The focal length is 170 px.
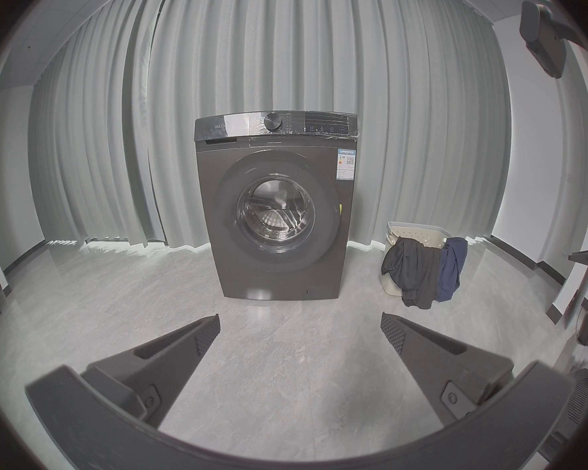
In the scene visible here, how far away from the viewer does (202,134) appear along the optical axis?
51.6cm

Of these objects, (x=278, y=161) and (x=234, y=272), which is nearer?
(x=278, y=161)

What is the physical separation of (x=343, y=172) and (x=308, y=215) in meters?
0.204

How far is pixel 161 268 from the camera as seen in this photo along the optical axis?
3.520ft

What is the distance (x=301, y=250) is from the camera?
685 millimetres

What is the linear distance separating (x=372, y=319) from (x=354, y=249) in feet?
2.273

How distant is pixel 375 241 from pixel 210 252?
4.559 feet

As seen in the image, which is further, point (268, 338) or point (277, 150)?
point (268, 338)

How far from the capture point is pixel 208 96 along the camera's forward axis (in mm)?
879

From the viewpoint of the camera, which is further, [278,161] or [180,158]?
[180,158]

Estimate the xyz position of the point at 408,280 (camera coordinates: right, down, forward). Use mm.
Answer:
(531, 215, 698)

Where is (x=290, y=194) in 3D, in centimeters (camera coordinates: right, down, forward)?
(-1.4, -15.0, 63.3)

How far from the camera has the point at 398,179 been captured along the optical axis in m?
1.126

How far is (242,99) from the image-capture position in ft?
3.037

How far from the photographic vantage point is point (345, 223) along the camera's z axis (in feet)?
2.198

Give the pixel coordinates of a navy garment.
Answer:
(455, 265)

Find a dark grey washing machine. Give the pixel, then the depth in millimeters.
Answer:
(277, 202), 647 millimeters

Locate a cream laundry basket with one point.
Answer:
(419, 231)

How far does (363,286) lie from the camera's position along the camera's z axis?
950 mm

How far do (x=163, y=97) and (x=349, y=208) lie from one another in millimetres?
1471
